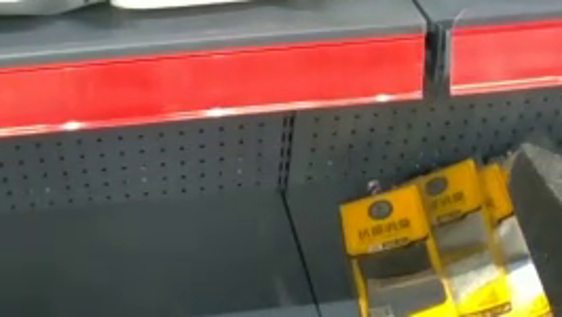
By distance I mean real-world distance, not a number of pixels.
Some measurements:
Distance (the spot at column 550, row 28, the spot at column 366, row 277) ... 16.4 inches
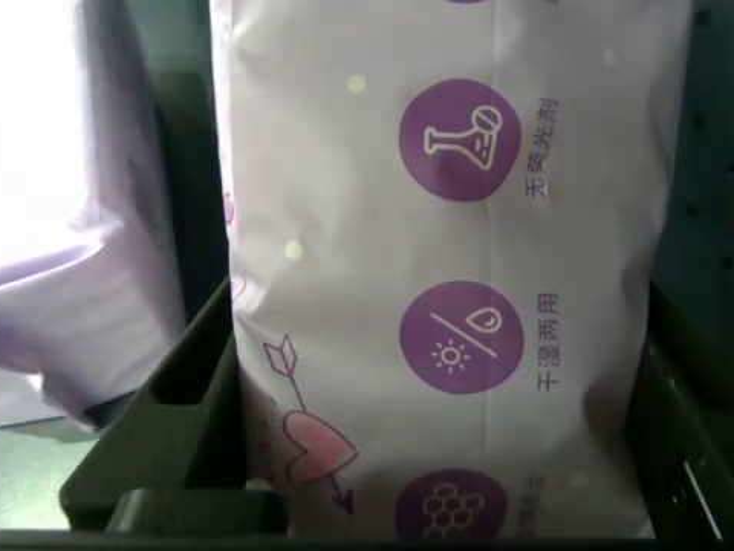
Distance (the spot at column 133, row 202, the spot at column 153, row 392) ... 4.1 inches
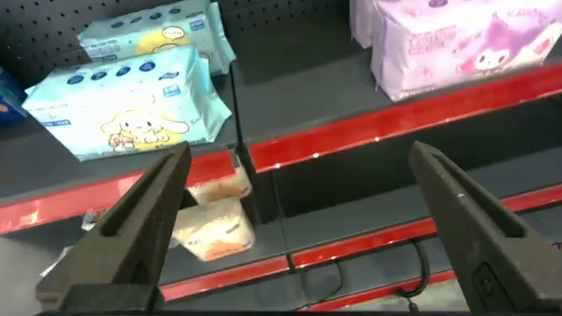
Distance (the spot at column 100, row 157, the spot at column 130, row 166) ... 2.2 inches
